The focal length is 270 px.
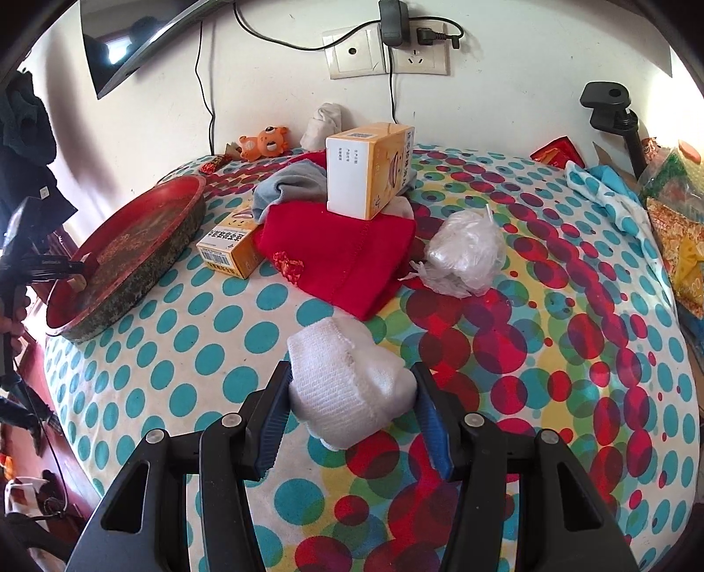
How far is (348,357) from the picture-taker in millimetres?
95

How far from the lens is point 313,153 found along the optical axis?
0.25 metres

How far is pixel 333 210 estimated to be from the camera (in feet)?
0.54

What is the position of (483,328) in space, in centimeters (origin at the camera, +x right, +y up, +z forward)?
(7.9, -1.7, 14.8)

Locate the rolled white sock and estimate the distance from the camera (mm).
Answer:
(350, 381), 89 mm

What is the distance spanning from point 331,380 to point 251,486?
8.2 centimetres

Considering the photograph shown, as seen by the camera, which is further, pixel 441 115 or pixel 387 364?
pixel 441 115

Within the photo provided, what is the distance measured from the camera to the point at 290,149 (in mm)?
411

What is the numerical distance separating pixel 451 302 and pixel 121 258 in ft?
1.41

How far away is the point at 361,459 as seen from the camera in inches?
4.43

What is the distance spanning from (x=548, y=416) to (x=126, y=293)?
34.1 cm

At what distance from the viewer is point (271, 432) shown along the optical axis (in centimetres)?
7.7

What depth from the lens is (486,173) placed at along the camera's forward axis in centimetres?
27.6

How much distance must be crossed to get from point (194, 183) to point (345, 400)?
404mm

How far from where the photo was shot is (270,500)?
0.10 meters

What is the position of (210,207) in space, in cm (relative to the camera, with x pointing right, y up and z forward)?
(-19.3, 12.6, 32.0)

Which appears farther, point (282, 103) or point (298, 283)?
point (282, 103)

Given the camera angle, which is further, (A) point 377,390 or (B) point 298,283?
(B) point 298,283
